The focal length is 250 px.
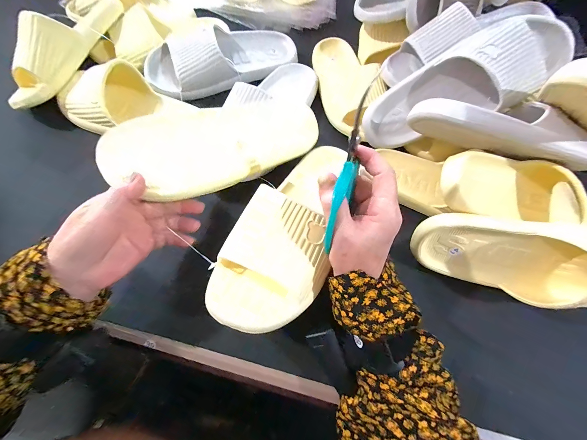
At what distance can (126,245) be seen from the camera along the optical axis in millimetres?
249

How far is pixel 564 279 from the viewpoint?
0.303m

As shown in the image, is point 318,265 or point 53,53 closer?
point 318,265

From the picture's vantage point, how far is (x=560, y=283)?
30.4cm

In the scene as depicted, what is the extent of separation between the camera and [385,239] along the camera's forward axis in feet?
0.690

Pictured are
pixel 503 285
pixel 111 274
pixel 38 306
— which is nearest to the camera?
pixel 38 306

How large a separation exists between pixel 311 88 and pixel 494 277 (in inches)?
15.48

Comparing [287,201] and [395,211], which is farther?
[287,201]

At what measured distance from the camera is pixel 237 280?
247 millimetres

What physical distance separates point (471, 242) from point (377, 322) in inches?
7.06

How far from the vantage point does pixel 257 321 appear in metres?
0.228

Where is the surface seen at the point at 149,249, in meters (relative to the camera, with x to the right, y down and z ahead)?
(-0.159, 0.033, 0.274)

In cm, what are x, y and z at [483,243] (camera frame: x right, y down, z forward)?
(22.6, 2.8, 29.6)

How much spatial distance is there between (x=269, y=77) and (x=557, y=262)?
48.9 centimetres

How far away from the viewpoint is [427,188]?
0.376 metres

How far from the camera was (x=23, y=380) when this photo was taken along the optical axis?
229 mm

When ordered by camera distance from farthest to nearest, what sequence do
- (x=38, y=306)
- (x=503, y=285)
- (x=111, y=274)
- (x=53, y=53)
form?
(x=53, y=53), (x=503, y=285), (x=111, y=274), (x=38, y=306)

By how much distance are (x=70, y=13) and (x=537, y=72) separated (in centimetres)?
80.0

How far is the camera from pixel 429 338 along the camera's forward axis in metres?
0.243

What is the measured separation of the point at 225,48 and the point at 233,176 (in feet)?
1.070

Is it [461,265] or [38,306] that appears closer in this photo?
[38,306]

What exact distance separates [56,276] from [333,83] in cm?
52.0

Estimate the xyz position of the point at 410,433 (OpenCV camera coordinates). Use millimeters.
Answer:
(100, 182, 211)
